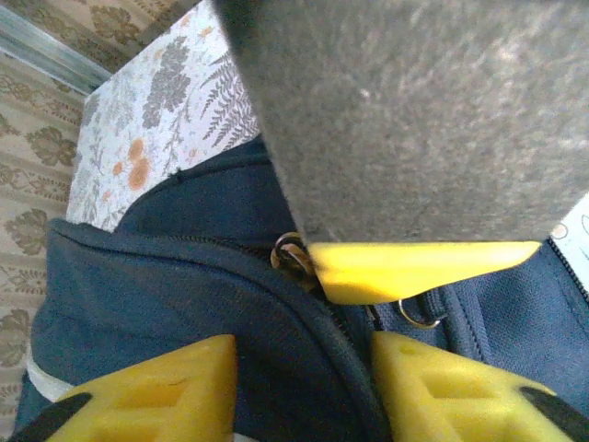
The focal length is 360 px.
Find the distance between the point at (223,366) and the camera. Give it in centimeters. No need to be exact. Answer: It's 8 centimeters away.
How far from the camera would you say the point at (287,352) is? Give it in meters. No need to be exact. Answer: The camera is 0.09 meters from the point at (287,352).
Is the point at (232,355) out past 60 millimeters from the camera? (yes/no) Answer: Yes
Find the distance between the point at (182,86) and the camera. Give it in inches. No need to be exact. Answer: 17 inches from the camera.
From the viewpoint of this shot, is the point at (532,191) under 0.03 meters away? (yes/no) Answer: No
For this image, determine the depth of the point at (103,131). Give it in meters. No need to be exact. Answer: About 0.51 meters from the camera.
